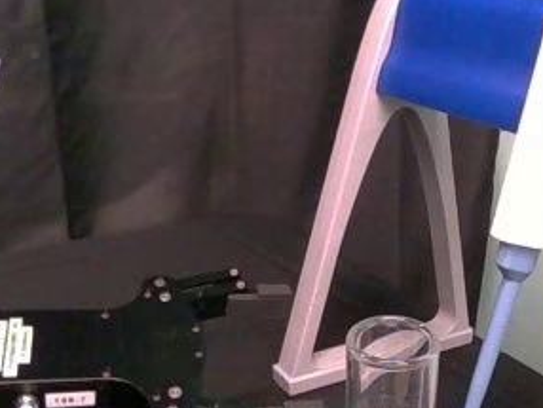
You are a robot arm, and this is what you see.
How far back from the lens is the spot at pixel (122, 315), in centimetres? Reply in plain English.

Measured from the camera, the spot at pixel (122, 315) is 36.4cm away.

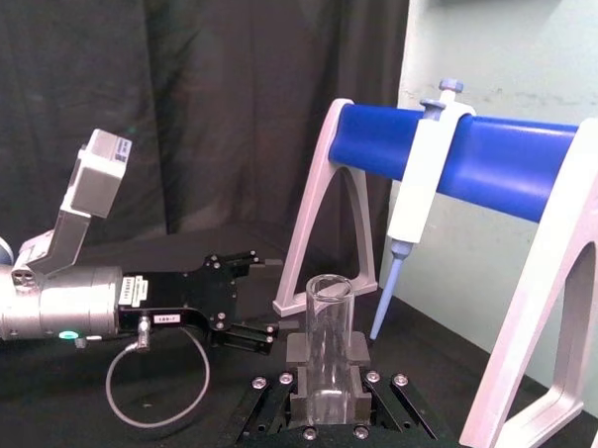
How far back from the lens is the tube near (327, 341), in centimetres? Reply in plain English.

Measured from the camera, the tube near (327, 341) is 14.0cm away.

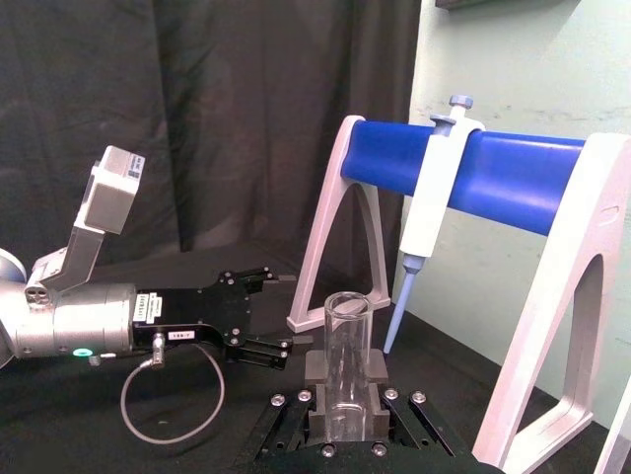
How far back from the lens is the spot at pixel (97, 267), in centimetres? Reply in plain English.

Measured from the camera, the spot at pixel (97, 267) is 70.6cm away.

